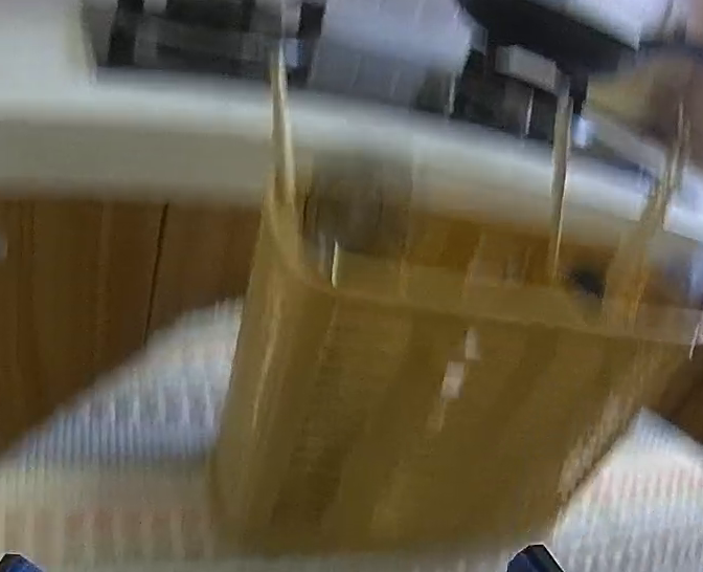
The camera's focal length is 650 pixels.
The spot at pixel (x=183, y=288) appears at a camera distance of 448 mm.
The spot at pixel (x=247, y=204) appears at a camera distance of 421 mm.
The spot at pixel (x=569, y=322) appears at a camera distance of 214 mm.
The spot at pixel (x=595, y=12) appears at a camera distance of 711 mm.
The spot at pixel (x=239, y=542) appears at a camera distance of 256 mm.
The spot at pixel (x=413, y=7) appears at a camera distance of 1010 mm.
